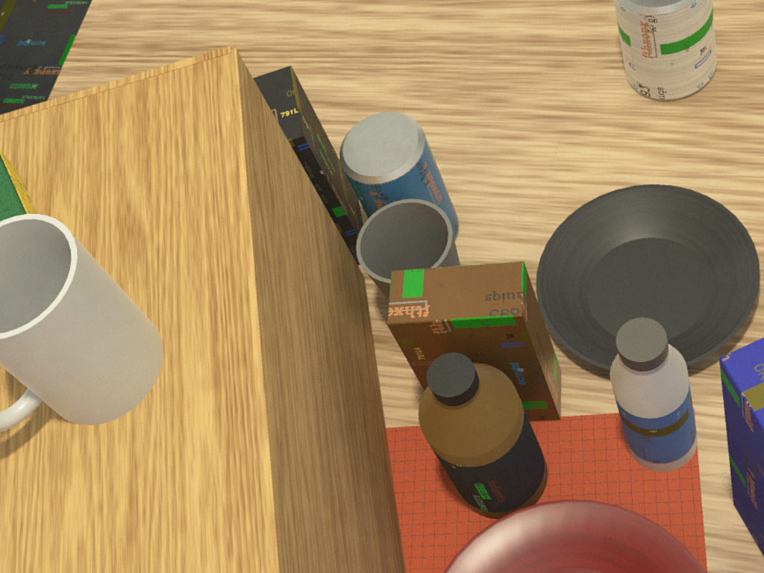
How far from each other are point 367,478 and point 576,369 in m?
0.190

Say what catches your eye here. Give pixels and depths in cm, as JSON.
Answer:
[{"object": "plate", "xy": [647, 271], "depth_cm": 92.7}, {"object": "box", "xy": [478, 327], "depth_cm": 77.4}]

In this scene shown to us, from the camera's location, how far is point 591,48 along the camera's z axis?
1056mm

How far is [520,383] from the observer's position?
0.839 m

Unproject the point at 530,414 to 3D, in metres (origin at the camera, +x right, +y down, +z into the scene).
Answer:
(0.107, 0.092, 0.882)

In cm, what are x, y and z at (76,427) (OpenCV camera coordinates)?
(-16.3, 7.5, 65.3)

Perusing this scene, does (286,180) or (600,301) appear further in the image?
(600,301)

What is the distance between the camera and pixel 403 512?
0.885 m

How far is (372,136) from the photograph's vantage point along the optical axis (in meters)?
0.913

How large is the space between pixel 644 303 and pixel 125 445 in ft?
1.429

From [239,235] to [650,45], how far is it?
42.0cm

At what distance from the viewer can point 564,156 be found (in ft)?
3.304

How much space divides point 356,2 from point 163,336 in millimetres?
585

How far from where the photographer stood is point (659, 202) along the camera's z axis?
0.939 meters

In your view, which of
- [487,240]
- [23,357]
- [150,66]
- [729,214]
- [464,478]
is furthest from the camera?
[150,66]

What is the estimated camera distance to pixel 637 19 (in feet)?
3.052

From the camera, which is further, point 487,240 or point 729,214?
point 487,240

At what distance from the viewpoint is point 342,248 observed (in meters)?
0.939
